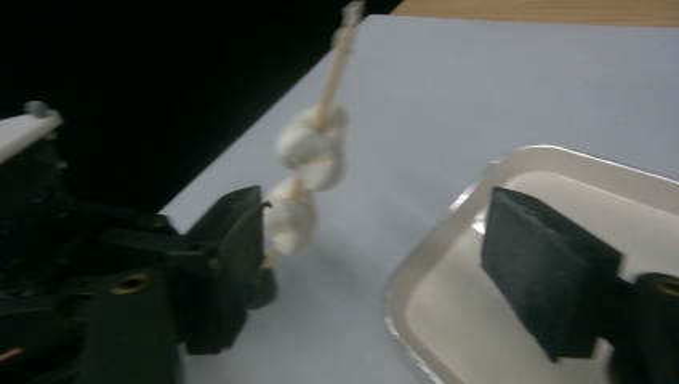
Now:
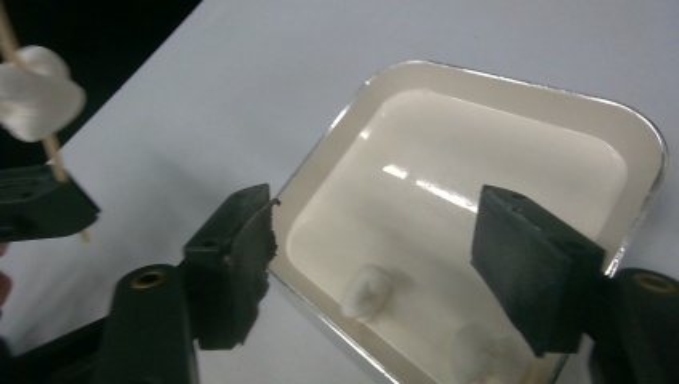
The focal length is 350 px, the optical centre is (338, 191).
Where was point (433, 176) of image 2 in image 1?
hidden
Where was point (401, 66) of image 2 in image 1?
[530, 149]
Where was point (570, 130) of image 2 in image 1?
out of view
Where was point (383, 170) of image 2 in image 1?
hidden
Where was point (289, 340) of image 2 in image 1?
out of view
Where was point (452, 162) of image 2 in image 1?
hidden
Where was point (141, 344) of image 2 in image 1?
on the gripper
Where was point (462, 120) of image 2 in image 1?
[600, 211]
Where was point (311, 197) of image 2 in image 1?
[430, 271]
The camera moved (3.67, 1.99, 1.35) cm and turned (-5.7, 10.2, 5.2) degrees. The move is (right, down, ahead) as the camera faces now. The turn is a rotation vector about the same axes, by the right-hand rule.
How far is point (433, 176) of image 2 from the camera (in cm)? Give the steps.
In image 1: hidden, so can't triangulate
Depth by eye ≈ 18.8 cm
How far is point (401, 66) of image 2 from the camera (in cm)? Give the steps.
In image 1: (530, 149)
Lens distortion: small
Corrected for the turn = (530, 149) rotated by (5.7, -10.2, -5.2) degrees = (452, 104)
Shift in x = 452 − 401 = 51 px
Pixels from centre = 452 − 338 = 114 px
Depth = (focal length × move right − pixels from centre × move ahead) / shift = (350 × 3.67 − 114 × 1.35) / 51 = (1284.5 − 153.9) / 51 = 1130.6 / 51 = 22.2 cm
